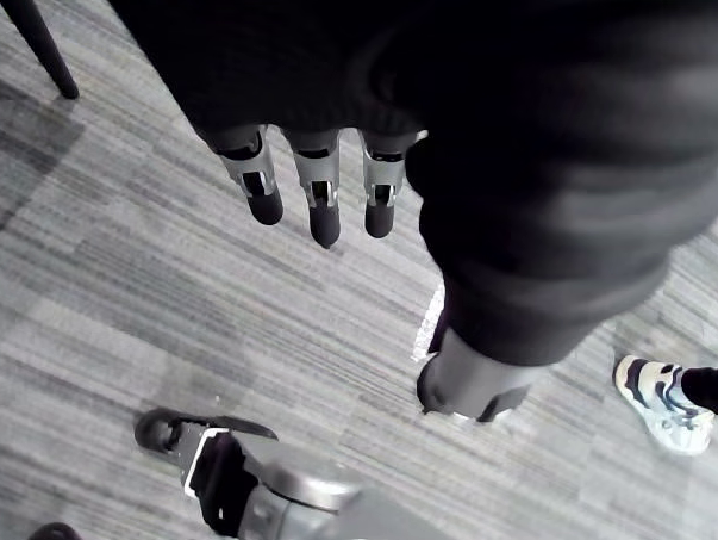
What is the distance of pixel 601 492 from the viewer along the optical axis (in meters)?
0.682

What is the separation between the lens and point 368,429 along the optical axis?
0.579 metres

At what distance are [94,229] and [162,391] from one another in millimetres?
253

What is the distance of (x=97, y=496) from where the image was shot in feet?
1.572

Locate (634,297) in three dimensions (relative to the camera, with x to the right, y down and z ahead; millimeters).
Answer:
(52, 5, 67)

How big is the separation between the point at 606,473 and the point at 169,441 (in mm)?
803

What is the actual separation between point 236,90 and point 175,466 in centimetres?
57.4

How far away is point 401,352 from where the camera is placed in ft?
2.043

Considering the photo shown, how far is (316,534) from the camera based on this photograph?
22.5cm

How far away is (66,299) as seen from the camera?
1.667ft

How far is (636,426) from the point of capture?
73.5cm

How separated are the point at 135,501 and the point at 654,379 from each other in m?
0.923

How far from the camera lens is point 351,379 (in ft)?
1.927

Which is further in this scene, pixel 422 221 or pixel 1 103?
pixel 1 103

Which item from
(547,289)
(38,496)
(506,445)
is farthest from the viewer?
(506,445)

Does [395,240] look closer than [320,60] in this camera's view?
No

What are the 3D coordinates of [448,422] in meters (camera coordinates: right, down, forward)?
(0.160, 0.274, 0.627)

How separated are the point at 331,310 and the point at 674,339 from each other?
809 mm

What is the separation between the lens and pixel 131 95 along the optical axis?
57.7cm

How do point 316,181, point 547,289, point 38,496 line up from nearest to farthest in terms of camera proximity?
point 547,289, point 316,181, point 38,496

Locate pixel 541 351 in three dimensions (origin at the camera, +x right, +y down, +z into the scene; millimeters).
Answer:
(40, 18, 78)

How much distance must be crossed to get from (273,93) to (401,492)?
2.151ft

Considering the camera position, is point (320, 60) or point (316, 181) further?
point (316, 181)
